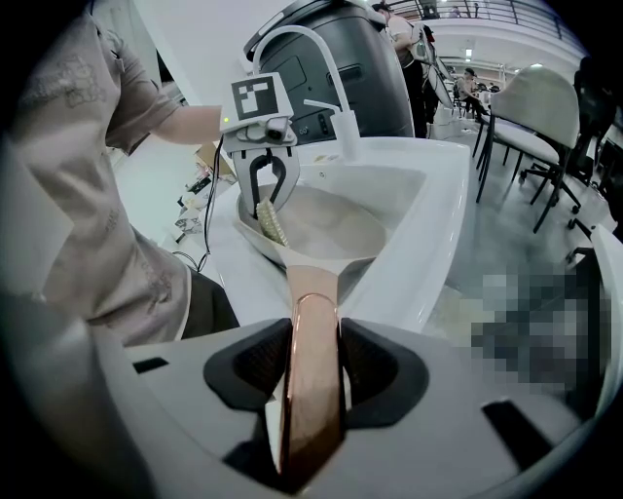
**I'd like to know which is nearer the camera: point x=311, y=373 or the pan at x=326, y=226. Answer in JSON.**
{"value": "point x=311, y=373"}

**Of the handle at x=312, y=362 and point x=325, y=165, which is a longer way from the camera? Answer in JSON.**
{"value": "point x=325, y=165"}

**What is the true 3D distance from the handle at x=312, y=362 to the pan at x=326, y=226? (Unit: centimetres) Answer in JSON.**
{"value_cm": 33.2}

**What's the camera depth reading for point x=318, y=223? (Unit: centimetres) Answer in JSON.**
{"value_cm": 39.0}

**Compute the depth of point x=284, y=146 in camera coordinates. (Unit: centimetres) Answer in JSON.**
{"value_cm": 18.7}

